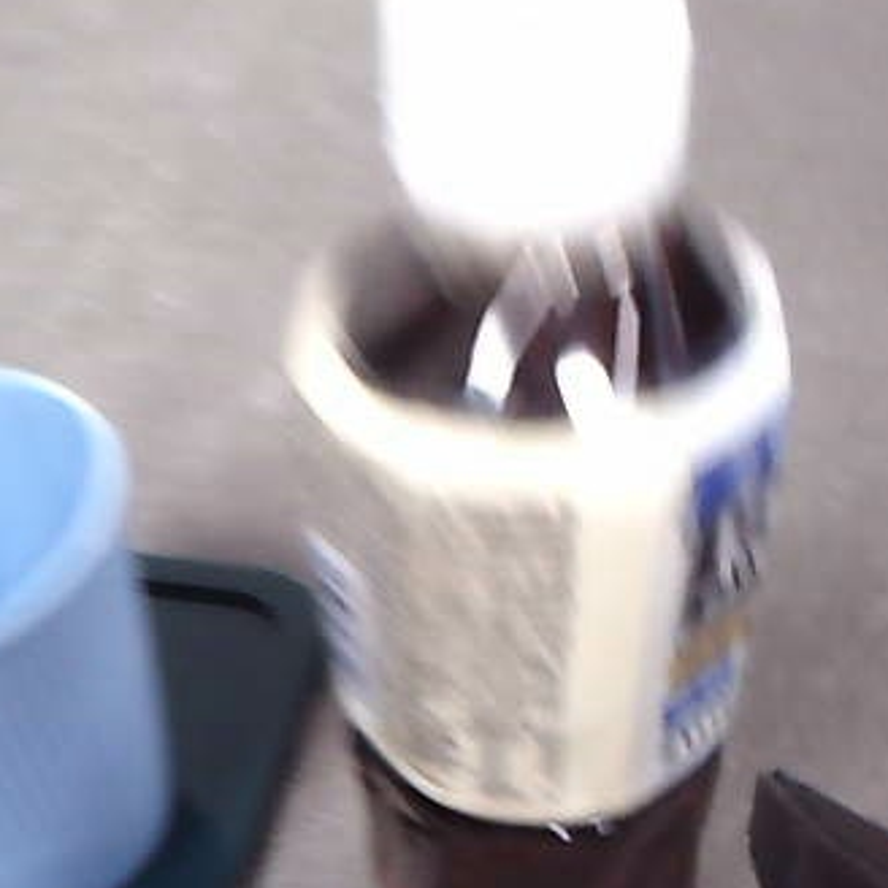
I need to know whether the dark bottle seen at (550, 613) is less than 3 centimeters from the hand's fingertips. no
